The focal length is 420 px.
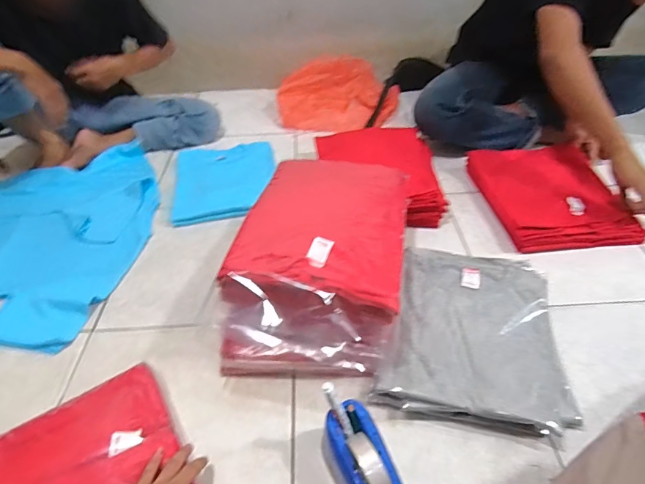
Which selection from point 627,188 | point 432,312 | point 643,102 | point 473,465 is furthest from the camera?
point 643,102

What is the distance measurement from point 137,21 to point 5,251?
72.0cm

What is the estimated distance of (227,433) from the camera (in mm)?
658

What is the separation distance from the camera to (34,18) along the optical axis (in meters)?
0.98

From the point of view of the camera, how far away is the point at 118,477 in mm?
573

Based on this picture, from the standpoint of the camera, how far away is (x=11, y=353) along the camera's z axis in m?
0.77

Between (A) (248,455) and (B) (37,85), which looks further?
(B) (37,85)

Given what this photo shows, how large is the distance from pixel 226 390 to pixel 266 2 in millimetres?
1239

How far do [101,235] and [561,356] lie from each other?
102.4 cm

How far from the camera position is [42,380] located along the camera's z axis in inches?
29.02

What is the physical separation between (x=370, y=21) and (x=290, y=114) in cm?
45.8

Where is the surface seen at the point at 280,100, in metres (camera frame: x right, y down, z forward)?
(-0.142, -0.477, 1.406)

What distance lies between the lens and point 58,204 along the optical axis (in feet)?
3.50

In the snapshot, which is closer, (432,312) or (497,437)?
(497,437)

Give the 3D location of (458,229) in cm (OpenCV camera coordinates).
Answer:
(33.2, -3.1, 101.7)

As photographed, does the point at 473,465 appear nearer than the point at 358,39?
Yes

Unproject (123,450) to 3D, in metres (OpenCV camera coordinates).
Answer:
(-0.282, 0.296, 0.590)

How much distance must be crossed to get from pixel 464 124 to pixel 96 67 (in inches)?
40.91

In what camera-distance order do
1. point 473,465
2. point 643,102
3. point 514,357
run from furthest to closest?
point 643,102 > point 514,357 > point 473,465

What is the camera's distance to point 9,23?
3.124 ft

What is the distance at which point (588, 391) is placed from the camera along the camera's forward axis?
0.69m

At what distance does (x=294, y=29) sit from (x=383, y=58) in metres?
0.35

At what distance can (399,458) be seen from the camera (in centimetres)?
62.9
